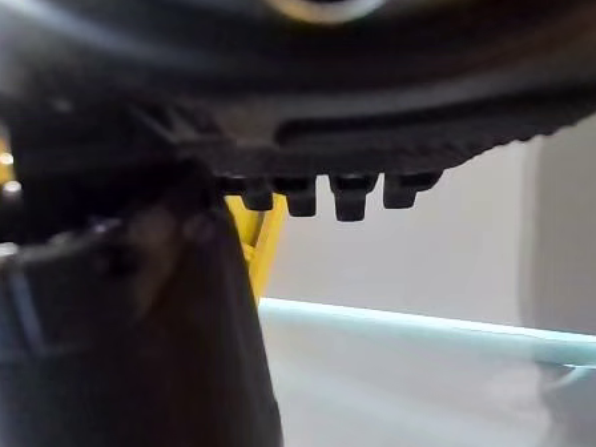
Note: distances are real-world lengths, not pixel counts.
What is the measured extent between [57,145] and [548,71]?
0.081m

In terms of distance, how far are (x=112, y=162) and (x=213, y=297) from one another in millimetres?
27

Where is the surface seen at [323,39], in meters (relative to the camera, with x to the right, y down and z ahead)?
(0.004, -0.028, 0.063)

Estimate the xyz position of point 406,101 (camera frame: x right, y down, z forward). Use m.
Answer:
(0.018, -0.021, 0.070)

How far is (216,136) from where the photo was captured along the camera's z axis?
70 mm

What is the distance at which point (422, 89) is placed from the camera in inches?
2.71

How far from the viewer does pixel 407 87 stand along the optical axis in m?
0.068

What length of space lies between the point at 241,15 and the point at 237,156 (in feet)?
0.076

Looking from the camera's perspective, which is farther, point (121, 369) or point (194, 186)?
point (194, 186)

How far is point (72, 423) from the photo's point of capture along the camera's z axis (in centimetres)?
5.1

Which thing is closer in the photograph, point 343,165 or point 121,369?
point 121,369

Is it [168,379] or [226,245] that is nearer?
[168,379]

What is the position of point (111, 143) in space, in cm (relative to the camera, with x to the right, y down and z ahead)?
(-3.0, -1.3, 6.4)

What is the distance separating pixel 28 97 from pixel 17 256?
2.8cm

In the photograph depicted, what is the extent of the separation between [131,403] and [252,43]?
0.053 metres

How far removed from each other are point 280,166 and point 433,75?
32mm

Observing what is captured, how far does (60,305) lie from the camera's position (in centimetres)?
4.6

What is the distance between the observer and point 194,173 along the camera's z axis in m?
0.069

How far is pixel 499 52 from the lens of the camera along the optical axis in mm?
65

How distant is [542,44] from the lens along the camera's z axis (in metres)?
0.065

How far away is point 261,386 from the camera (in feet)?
0.252
